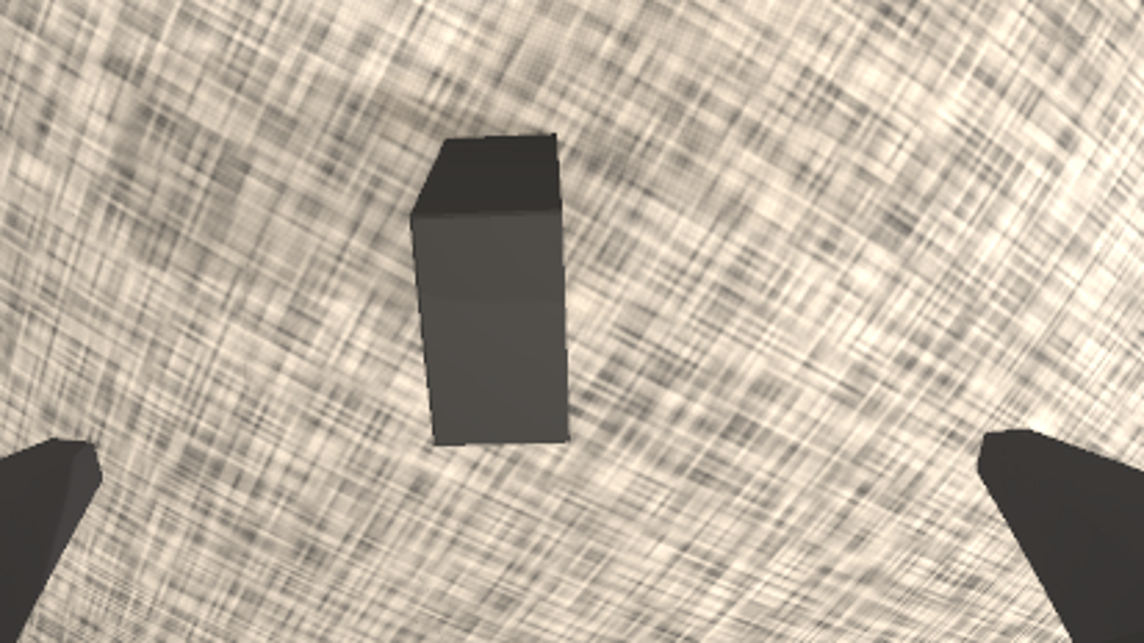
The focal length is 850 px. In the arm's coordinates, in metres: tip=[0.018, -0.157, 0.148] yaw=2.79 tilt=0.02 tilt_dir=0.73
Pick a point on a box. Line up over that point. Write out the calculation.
Box: at (494, 292)
Where the gripper would land: (541, 131)
Error right in the picture ~ -0.011 m
Error up in the picture ~ -0.020 m
Picture right, in the arm's axes = (cos(yaw), sin(yaw)) = (cos(2.79), sin(2.79)) = (-0.939, 0.344)
Picture up, in the arm's axes = (-sin(yaw), cos(yaw)) = (-0.344, -0.939)
Move = error right * picture right + error up * picture up = -0.011 * (-0.939, 0.344) + (-0.020) * (-0.344, -0.939) = (0.017, 0.015) m
Target = tip + move = (0.018, -0.157) + (0.017, 0.015) = (0.035, -0.142) m
Length of the move = sqrt(0.017**2 + 0.015**2) = 0.023 m
Lined up to begin with (within 0.02 m)? 0.023 >= 0.02, so no
